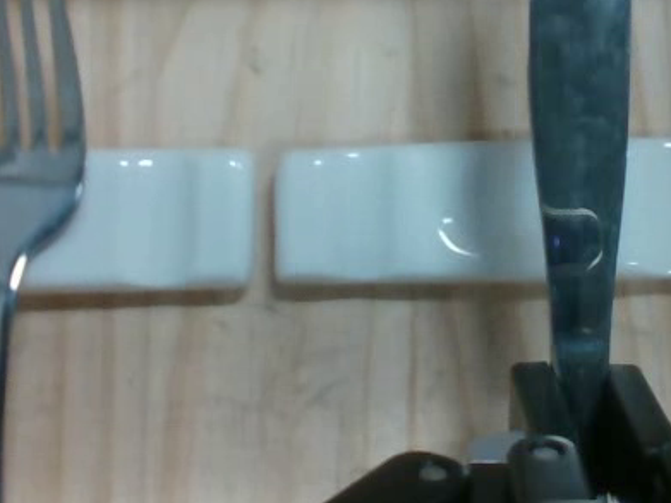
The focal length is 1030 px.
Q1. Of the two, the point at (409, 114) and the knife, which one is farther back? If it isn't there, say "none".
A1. the point at (409, 114)

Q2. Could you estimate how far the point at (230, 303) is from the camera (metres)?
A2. about 0.257 metres

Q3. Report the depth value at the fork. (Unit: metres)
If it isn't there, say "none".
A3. about 0.252 metres

